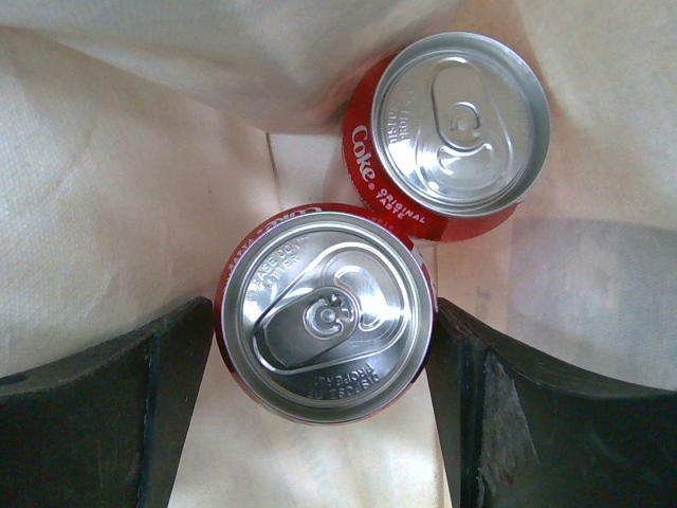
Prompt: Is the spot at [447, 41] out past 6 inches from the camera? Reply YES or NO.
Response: NO

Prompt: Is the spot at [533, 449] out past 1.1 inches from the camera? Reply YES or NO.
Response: YES

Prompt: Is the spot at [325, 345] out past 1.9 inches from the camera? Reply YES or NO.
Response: YES

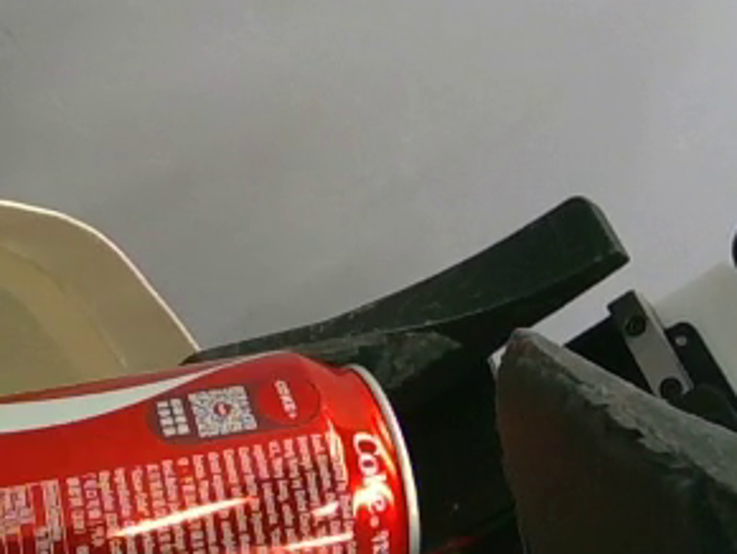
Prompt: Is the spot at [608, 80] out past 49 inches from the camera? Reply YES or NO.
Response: NO

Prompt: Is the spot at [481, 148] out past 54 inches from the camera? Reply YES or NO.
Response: NO

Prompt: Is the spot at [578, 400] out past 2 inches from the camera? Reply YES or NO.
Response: YES

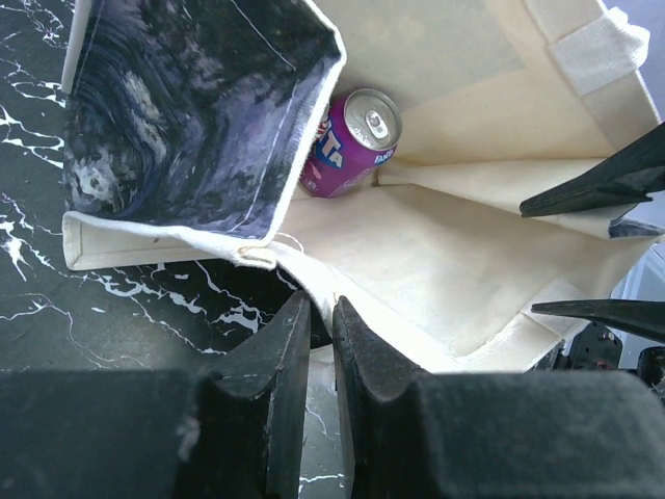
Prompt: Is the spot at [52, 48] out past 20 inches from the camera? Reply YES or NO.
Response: NO

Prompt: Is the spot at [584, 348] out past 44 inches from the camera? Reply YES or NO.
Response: NO

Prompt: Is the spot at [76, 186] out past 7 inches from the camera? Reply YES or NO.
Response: YES

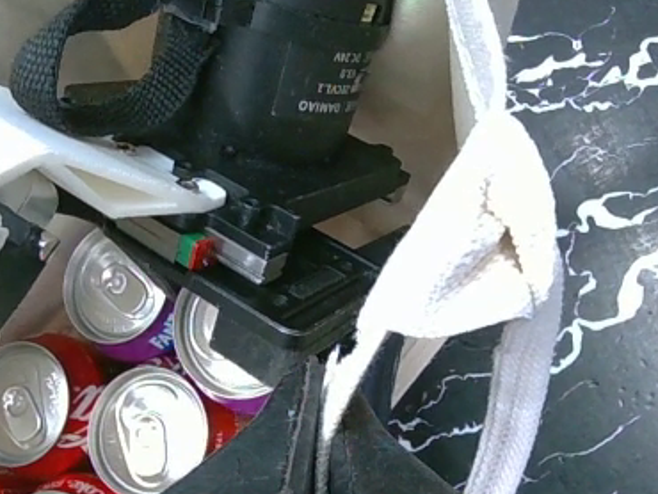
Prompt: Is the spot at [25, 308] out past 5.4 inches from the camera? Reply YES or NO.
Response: YES

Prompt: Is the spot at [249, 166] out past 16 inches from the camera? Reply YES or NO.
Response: NO

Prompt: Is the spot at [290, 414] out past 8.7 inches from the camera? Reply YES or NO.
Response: NO

